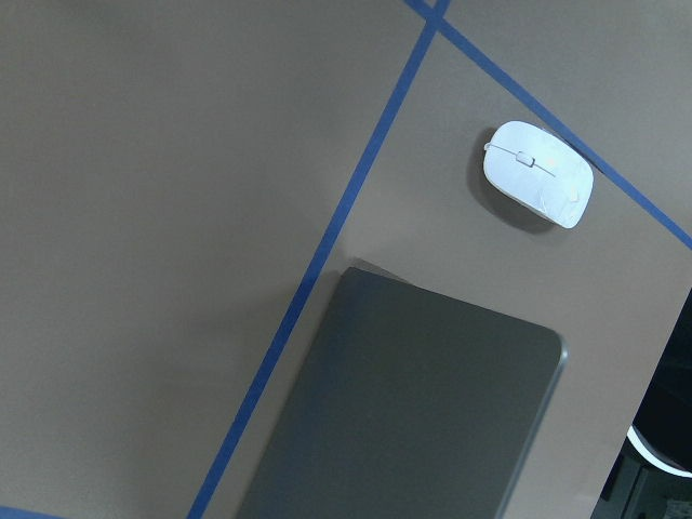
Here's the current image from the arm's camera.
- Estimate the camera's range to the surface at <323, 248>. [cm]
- 34.5 centimetres
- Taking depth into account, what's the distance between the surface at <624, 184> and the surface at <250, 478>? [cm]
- 41.1 centimetres
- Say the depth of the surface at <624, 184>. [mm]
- 466 millimetres
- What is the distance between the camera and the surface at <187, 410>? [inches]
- 12.7 inches
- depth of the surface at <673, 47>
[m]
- 0.467 metres
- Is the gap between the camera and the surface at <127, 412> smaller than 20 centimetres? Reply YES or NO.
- NO
